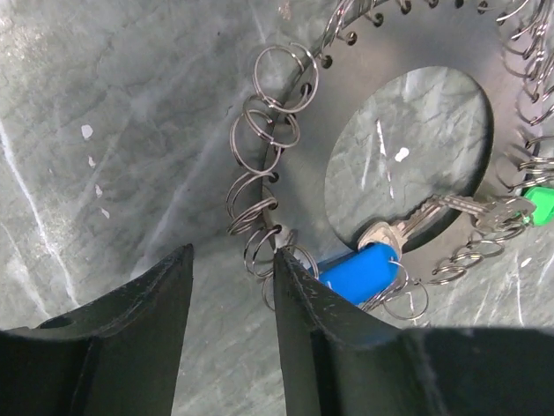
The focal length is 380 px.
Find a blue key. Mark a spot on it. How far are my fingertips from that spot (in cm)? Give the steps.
Where the fingertips would meet: pixel (230, 255), depth ≈ 14.9 cm
Blue key: pixel (363, 276), depth ≈ 16.9 cm
Forward = object depth − fingertip depth = 16.9 − 14.9 = 2.0 cm
Right of the fingertips ≈ 5.8 cm
Down from the fingertips ≈ 1.2 cm
Distance = √(forward² + right² + down²) = √(2.0² + 5.8² + 1.2²) = 6.3 cm
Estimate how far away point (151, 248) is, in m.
0.146
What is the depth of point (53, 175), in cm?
12.3
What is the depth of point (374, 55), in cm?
13.6
